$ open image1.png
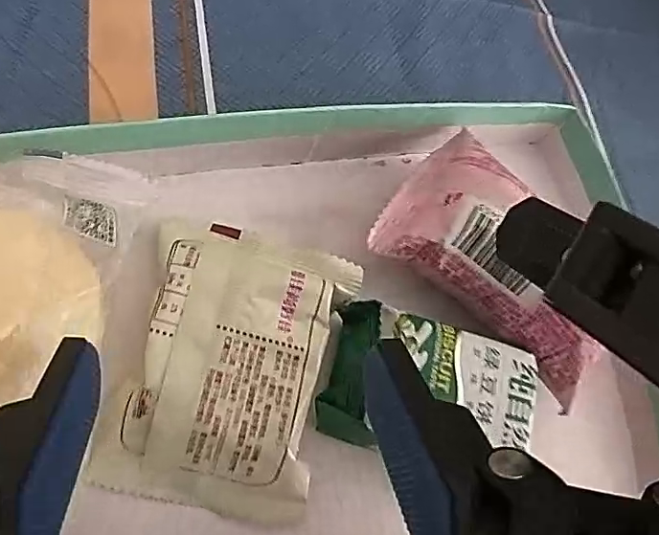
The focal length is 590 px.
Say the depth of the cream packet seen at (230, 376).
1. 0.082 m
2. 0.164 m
2

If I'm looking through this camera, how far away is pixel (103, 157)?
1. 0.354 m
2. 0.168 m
2

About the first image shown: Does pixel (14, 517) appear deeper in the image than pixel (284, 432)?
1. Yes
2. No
2

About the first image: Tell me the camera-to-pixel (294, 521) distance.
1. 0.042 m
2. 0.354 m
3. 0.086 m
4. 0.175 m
4

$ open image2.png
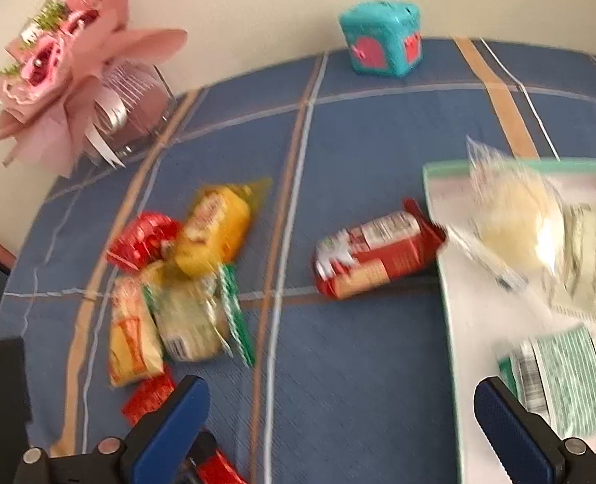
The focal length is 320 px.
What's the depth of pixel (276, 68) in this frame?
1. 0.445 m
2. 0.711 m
1

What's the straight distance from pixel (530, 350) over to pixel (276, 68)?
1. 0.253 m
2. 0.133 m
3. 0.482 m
3

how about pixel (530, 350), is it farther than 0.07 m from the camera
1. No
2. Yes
2

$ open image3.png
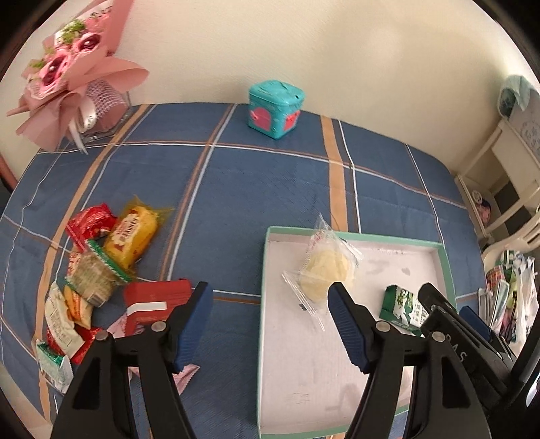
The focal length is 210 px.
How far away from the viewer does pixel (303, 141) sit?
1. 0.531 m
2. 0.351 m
2

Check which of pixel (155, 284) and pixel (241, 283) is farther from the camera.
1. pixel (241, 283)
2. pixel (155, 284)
1

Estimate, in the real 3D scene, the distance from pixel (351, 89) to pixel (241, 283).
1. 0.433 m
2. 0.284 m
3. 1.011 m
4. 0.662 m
1

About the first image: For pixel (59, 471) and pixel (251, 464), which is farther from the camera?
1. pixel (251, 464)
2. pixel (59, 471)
1

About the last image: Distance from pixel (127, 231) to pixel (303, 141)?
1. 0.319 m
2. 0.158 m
1

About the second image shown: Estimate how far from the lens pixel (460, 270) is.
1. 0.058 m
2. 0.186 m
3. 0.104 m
2

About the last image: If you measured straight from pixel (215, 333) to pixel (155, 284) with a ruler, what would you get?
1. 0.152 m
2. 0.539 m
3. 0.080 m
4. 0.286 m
3

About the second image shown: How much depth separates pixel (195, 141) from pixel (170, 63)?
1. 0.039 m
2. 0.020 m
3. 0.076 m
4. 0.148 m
3

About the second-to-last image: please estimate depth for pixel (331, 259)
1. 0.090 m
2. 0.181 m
2

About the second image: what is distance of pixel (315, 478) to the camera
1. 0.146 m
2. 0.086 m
1

